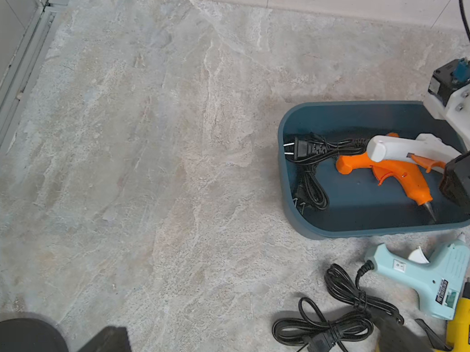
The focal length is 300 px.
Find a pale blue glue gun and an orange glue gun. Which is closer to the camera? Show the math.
Pale blue glue gun: at (436, 277), depth ≈ 35.4 cm
Orange glue gun: at (406, 172), depth ≈ 40.5 cm
Depths: 35.4 < 40.5
Closer to the camera: pale blue glue gun
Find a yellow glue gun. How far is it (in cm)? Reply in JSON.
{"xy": [460, 350], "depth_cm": 32.6}
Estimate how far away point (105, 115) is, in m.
0.415
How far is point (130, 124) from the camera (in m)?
0.413
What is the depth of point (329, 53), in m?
0.505
